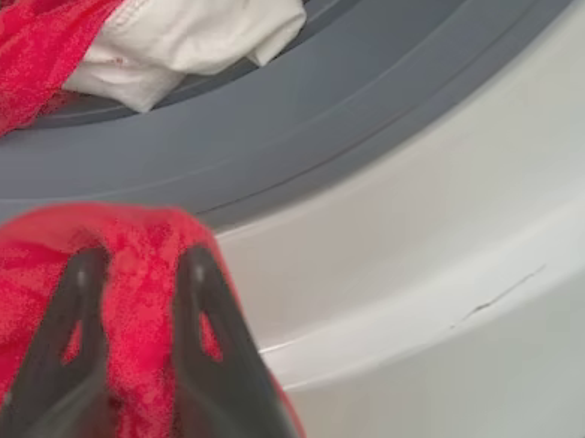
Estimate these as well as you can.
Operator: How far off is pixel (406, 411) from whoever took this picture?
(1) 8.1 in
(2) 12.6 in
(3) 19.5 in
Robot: (2) 12.6 in
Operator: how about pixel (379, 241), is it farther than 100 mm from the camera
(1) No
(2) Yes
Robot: (2) Yes
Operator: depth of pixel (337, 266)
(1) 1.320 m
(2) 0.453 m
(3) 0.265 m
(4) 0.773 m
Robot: (3) 0.265 m
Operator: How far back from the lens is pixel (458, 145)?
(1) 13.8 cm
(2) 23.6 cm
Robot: (2) 23.6 cm
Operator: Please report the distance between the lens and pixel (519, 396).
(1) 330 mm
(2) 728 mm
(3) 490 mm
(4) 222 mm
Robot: (1) 330 mm
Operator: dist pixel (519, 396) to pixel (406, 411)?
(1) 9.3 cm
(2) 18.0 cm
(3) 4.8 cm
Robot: (3) 4.8 cm
